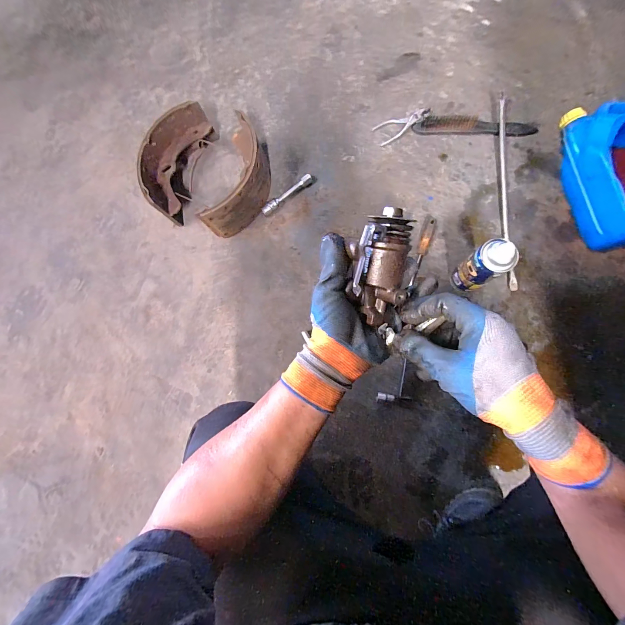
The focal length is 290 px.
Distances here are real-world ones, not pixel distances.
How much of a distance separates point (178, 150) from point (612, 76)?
1.08 meters

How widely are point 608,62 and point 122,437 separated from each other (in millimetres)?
1462

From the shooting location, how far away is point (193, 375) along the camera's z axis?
27.63 inches

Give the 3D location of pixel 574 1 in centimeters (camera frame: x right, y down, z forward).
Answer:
(66.8, -79.2, 73.2)

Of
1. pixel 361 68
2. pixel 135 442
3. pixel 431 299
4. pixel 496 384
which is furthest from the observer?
pixel 361 68

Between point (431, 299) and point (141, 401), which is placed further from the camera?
point (141, 401)

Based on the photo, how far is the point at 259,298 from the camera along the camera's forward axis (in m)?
0.71

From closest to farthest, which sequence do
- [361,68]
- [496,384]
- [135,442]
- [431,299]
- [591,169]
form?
1. [496,384]
2. [431,299]
3. [591,169]
4. [135,442]
5. [361,68]

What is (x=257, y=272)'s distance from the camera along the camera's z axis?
2.351ft

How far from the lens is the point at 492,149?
68.9 cm

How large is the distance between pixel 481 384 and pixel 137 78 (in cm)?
109.7

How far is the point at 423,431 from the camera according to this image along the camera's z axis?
62.2cm

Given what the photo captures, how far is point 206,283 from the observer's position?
718 mm

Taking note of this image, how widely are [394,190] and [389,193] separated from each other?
0.01 meters

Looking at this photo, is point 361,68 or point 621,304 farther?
point 361,68

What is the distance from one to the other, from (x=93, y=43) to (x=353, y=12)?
0.78m

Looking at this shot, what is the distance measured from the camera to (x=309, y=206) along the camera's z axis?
725 millimetres

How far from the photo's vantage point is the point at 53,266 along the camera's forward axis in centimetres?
78.9

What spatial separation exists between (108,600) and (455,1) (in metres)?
1.28

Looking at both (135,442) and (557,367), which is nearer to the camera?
(557,367)

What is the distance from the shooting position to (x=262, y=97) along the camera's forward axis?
2.599 ft

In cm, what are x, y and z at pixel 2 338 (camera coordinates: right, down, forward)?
(-83.7, 7.0, 77.5)

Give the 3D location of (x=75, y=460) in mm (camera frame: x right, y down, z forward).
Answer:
(-586, 365, 710)
